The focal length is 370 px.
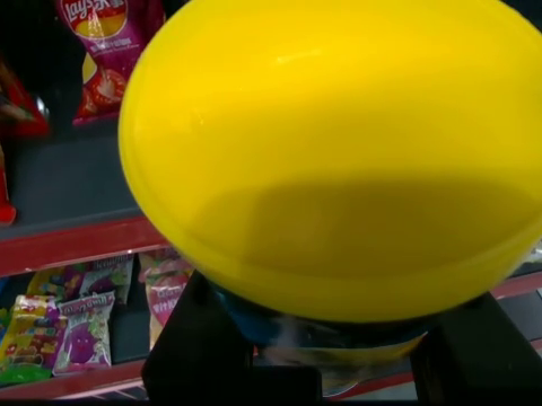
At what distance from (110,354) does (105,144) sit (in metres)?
0.44

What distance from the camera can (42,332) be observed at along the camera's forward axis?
29.08 inches

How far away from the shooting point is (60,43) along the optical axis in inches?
21.61

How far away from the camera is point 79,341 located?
71.2 centimetres

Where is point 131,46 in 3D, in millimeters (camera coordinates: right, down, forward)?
(-167, -189, 456)

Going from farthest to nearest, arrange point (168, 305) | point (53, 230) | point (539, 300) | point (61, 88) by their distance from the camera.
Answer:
1. point (539, 300)
2. point (168, 305)
3. point (61, 88)
4. point (53, 230)

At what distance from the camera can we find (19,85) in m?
0.50

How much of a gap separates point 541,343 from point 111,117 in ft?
4.24

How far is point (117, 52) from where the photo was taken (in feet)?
1.50

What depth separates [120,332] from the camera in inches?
29.02

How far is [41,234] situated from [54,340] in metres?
0.45

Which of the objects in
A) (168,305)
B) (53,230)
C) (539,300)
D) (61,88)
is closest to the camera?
(53,230)

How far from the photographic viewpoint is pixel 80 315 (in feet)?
2.41

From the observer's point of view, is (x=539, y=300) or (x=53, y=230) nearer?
(x=53, y=230)

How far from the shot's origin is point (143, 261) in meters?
0.81

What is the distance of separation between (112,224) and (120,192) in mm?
43

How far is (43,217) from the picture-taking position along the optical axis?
400 millimetres

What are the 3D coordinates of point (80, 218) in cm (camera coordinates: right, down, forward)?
(-19.6, 1.6, 39.3)

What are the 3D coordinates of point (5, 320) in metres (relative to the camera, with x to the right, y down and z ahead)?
(-0.536, 0.240, 0.774)

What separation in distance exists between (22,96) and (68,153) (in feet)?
0.36

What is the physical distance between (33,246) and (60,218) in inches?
1.50

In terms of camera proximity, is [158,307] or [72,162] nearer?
[72,162]
